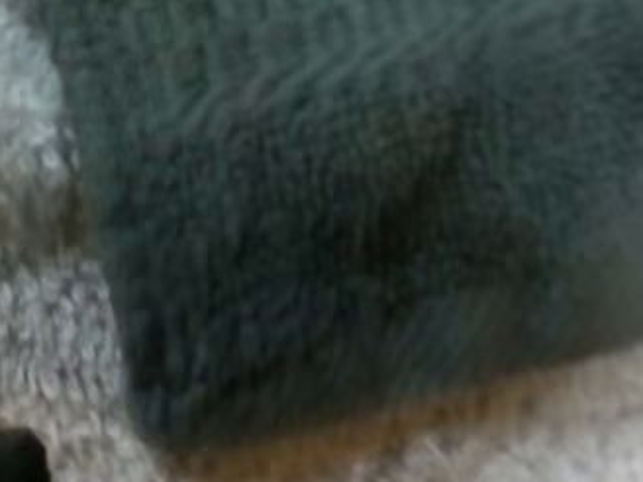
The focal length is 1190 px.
<question>For this image, determine the depth of the spot at pixel (424, 228). [cm]</question>
<answer>Looks like 15.5 cm.</answer>
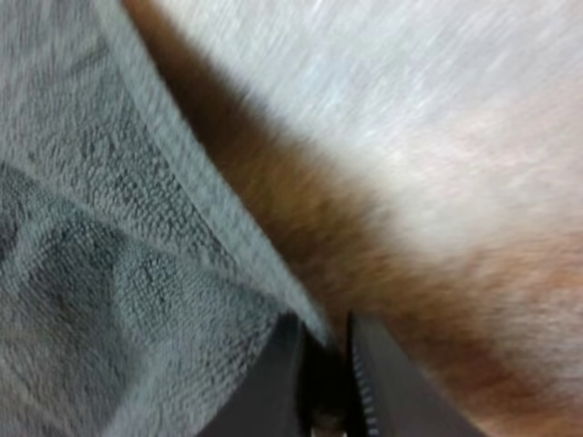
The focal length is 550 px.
<question>For this image, determine the depth of the spot at pixel (409, 117). [cm]</question>
<answer>Looks like 13.8 cm.</answer>
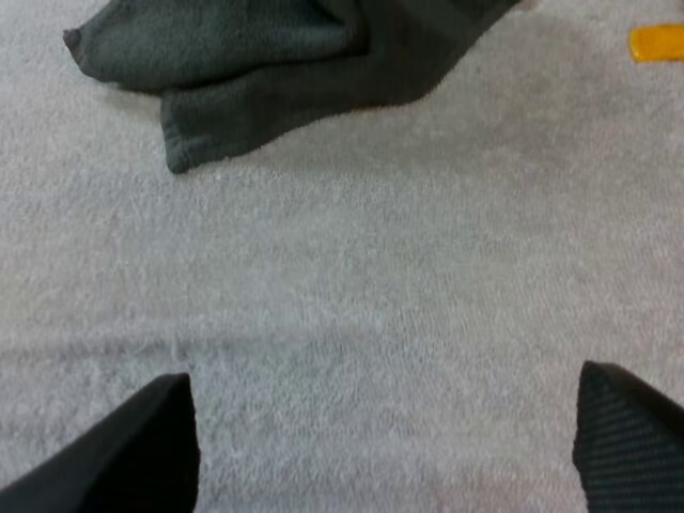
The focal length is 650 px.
<question>For this image, determine the depth of the spot at pixel (50, 300). [cm]</question>
<answer>Looks like 34.9 cm.</answer>
